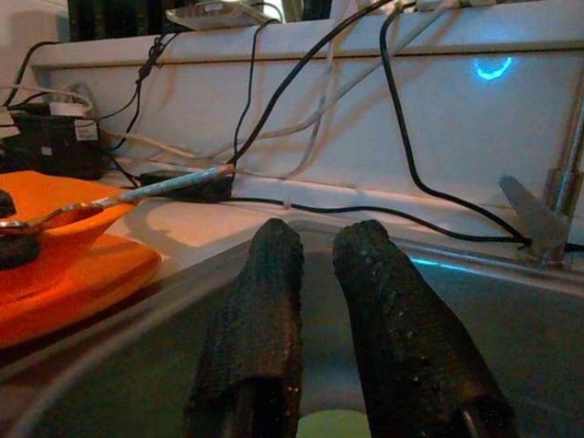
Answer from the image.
- please estimate depth for point column 345, row 52
- Estimated at 41.8 cm.
- Which has the lower depth value, point column 389, row 33 or point column 62, row 366?
- That's point column 62, row 366.
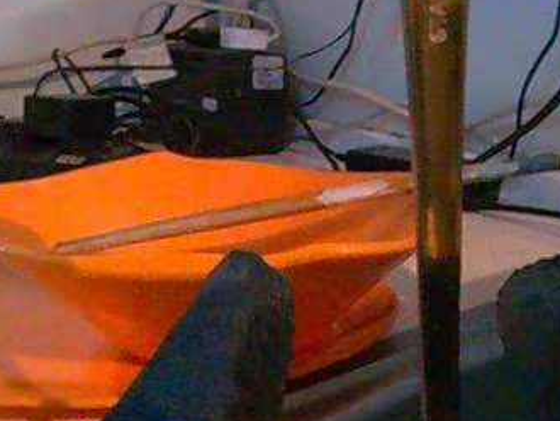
- please estimate depth for point column 235, row 77
- Estimated at 70.5 cm.
- Which has the lower depth value, point column 202, row 53 or point column 202, row 22?
- That's point column 202, row 53.
